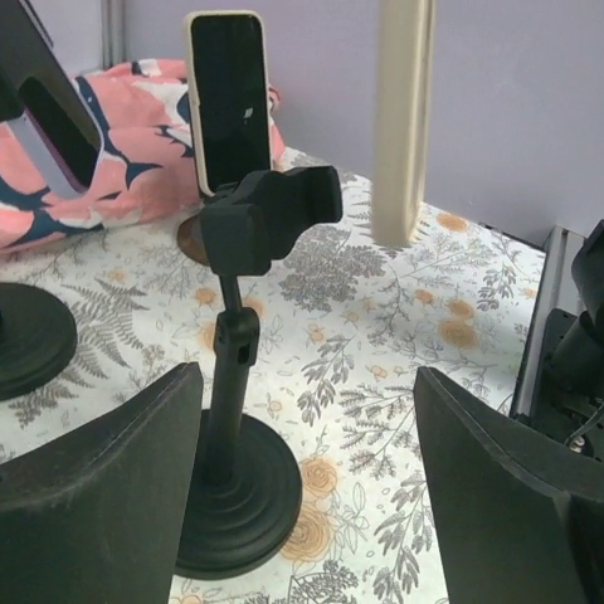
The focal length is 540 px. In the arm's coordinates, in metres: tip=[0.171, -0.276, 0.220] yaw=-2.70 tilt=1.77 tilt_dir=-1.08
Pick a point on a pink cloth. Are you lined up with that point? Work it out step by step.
Pink cloth: pixel (144, 188)
Where the gripper would land, going straight down: below the image
Error right in the image ≈ -0.138 m
Error up in the image ≈ 0.375 m
Image right, in the arm's axes = (cos(yaw), sin(yaw)) = (cos(-2.70), sin(-2.70)) = (-0.904, -0.427)
Image up, in the arm's axes = (-sin(yaw), cos(yaw)) = (0.427, -0.904)
Move = error right × image right + error up × image up = -0.138 × (-0.904, -0.427) + 0.375 × (0.427, -0.904) = (0.285, -0.280) m
New position = tip + move = (0.171, -0.276) + (0.285, -0.280) = (0.456, -0.556) m
Length of the move = √(0.285² + (-0.280)²) = 0.400 m
Lined up (within 0.02 m)? 0.400 ≥ 0.02, so no
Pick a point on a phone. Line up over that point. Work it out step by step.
Phone: pixel (224, 32)
Where the gripper would land, going straight down: below the image
Error right in the image ≈ -0.077 m
Error up in the image ≈ 0.380 m
Image right, in the arm's axes = (cos(yaw), sin(yaw)) = (cos(-2.70), sin(-2.70)) = (-0.904, -0.427)
Image up, in the arm's axes = (-sin(yaw), cos(yaw)) = (0.427, -0.904)
Move = error right × image right + error up × image up = -0.077 × (-0.904, -0.427) + 0.380 × (0.427, -0.904) = (0.232, -0.311) m
New position = tip + move = (0.171, -0.276) + (0.232, -0.311) = (0.403, -0.587) m
Length of the move = √(0.232² + (-0.311)²) = 0.388 m
Lined up before the move (within 0.02 m)? 0.388 ≥ 0.02, so no
